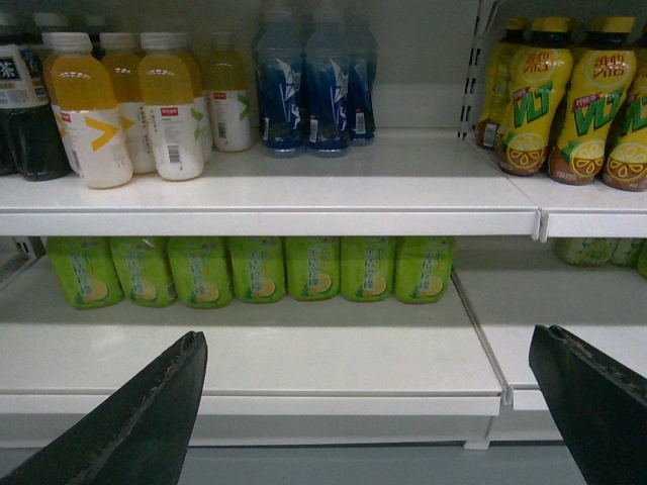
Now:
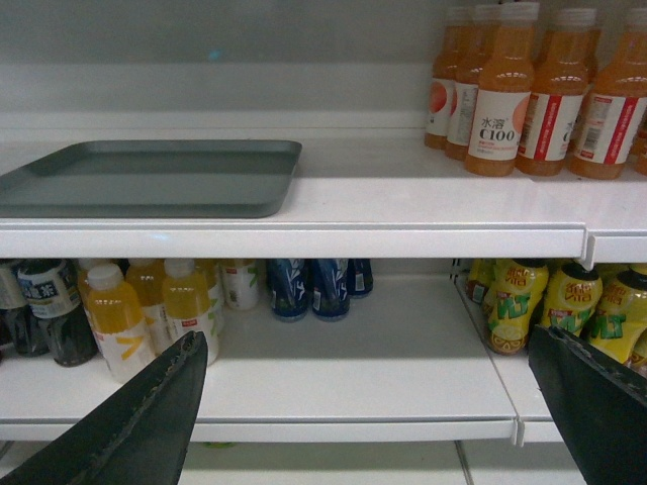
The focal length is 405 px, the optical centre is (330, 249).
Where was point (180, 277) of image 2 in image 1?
[159, 56]
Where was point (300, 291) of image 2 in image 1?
[295, 118]
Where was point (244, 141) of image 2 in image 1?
out of view
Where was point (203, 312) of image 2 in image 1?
[185, 103]
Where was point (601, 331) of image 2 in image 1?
[632, 122]
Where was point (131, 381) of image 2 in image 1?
on the gripper
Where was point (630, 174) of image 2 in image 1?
out of view
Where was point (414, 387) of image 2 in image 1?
[422, 192]
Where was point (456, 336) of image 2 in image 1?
[467, 165]
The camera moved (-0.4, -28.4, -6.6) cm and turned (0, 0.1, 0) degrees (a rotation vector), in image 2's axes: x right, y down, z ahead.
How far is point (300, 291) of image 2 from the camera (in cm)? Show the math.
Match in image 1: (295, 118)
Lens distortion: small
Corrected for the turn = (295, 118) rotated by (0, -0.1, 0) degrees = (294, 118)
Parallax in y = 118 - 291 = -173 px
Pixels from centre = 118 - 249 = -131 px
Depth = (focal length * move down - pixels from centre * move ahead) / parallax = (405 * (-28.4) - (-131) * (-6.6)) / (-173) = (-11502 - 864.6) / (-173) = -12366.6 / (-173) = 71.5 cm
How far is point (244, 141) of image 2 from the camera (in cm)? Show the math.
Match in image 1: out of view, so can't triangulate
Depth ≈ 61.9 cm
